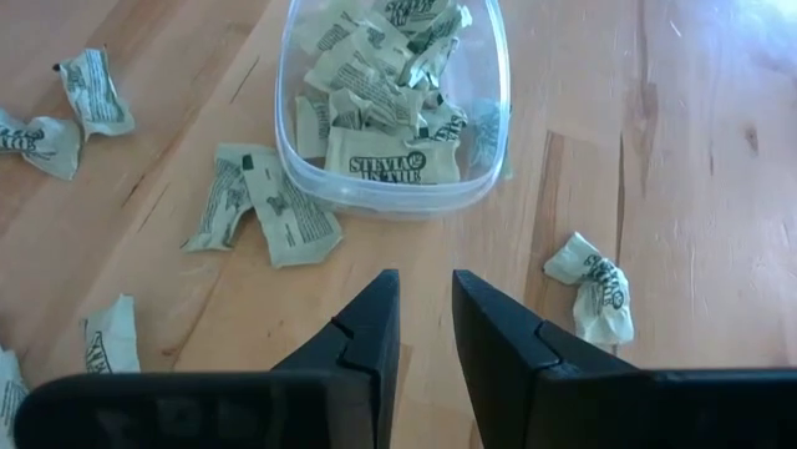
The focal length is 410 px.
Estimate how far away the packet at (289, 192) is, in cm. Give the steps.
Real span ~ 5.3 cm
Endpoints: (277, 154), (311, 263)
Span in pixels = sqrt((311 - 277)**2 + (263 - 154)**2) = 114 px
Depth = focal length * real span / span in pixels = 410 * 5.3 / 114 = 19.1 cm
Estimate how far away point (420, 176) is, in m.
0.176
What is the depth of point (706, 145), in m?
0.239
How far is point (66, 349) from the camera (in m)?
0.153
